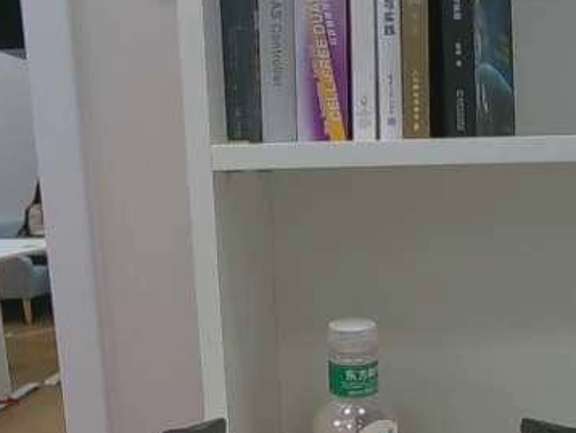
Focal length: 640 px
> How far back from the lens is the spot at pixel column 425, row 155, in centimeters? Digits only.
44.8
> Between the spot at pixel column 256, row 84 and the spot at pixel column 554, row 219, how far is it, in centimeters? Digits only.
35.4
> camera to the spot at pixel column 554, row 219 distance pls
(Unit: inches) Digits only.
26.1
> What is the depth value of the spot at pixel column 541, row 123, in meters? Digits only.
0.656
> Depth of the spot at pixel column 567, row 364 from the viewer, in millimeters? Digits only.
672
